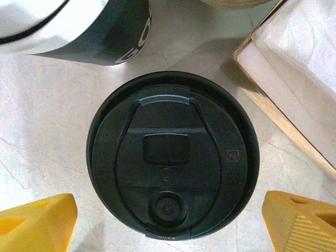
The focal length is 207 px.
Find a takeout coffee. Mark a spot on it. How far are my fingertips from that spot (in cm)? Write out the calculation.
Where the fingertips would meet: at (168, 204), depth ≈ 9.3 cm
Takeout coffee: at (173, 157), depth ≈ 9.3 cm
Forward = object depth - fingertip depth = 9.3 - 9.3 = 0.0 cm
Right of the fingertips ≈ 0.2 cm
Down from the fingertips ≈ -2.1 cm
Distance = sqrt(forward^2 + right^2 + down^2) = sqrt(0.0^2 + 0.2^2 + (-2.1)^2) = 2.1 cm
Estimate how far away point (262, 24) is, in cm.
12.1
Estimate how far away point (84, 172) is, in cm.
18.7
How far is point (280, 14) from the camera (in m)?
0.116
